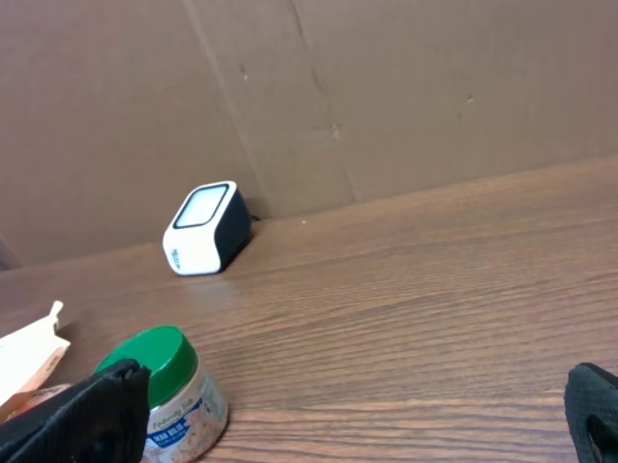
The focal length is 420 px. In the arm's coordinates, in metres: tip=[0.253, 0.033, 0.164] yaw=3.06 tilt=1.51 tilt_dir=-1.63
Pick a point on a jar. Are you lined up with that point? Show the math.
Jar: at (186, 400)
Where the gripper would land if lowered straight down: below the picture
Gap right in the picture ≈ -0.166 m
Gap up in the picture ≈ 0.130 m
Picture right, in the arm's axes = (cos(yaw), sin(yaw)) = (cos(3.06), sin(3.06)) = (-0.997, 0.082)
Picture up, in the arm's axes = (-sin(yaw), cos(yaw)) = (-0.082, -0.997)
Move = gap right × picture right + gap up × picture up = -0.166 × (-0.997, 0.082) + 0.130 × (-0.082, -0.997) = (0.155, -0.143) m
Goal = tip + move = (0.253, 0.033) + (0.155, -0.143) = (0.408, -0.110) m
Distance to move = √(0.155² + (-0.143)²) = 0.211 m
Lined up (within 0.02 m)? 0.211 ≥ 0.02, so no
